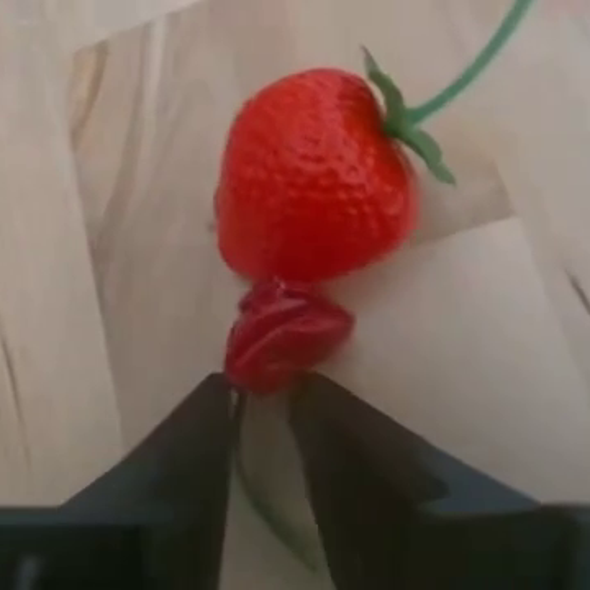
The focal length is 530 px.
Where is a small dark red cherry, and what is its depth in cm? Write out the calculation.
Pixel: (284, 335)
Endpoints: (240, 387), (318, 288)
Span in pixels = √((318 − 240)² + (387 − 288)²) = 126 px
Physical span ≈ 2.2 cm
Distance from the camera = focal length × physical span / span in pixels = 530 × 2.2 / 126 = 9.3 cm
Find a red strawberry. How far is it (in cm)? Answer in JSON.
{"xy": [318, 172], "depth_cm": 8.2}
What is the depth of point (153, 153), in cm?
10.9
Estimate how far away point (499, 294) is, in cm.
9.0
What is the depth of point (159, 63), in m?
0.113
